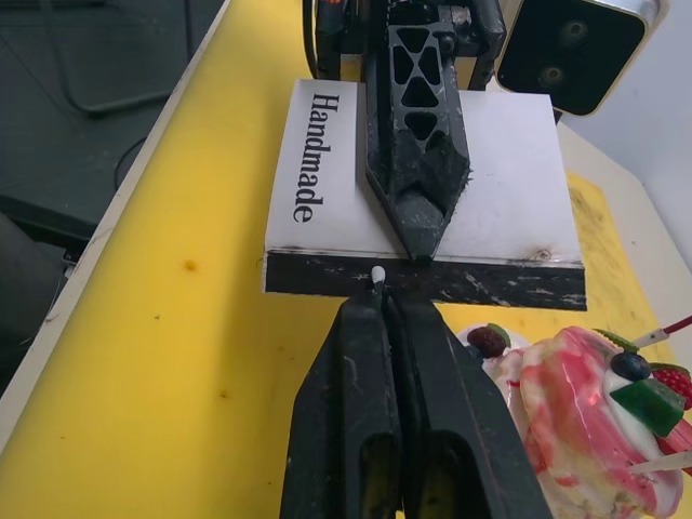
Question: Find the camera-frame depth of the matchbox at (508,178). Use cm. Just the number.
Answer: 11.9

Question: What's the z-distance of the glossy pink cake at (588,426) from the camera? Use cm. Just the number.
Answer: 16.9

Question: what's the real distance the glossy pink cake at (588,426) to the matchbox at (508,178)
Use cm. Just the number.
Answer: 11.7

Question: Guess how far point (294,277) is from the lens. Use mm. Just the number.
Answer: 112

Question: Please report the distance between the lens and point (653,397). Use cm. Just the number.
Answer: 16.6

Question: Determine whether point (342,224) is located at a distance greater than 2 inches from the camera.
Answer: yes

